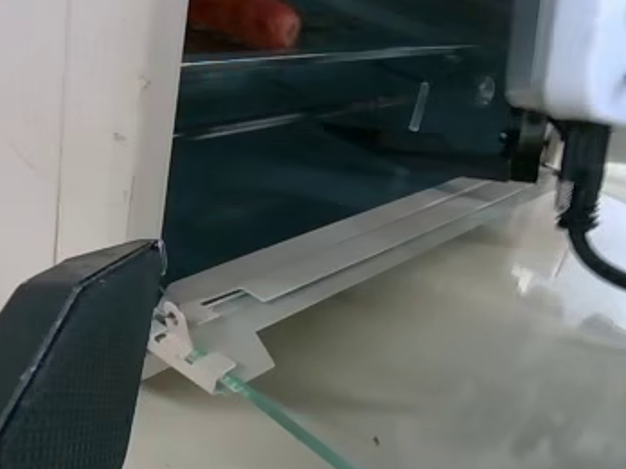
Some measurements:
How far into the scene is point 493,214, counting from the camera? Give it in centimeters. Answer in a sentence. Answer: Point 493,214 is at a depth of 29.6 cm.
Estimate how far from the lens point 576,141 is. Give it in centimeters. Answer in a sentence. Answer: The distance from the camera to point 576,141 comes out to 22.0 cm.
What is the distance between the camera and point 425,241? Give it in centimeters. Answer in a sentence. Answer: Point 425,241 is at a depth of 24.9 cm.
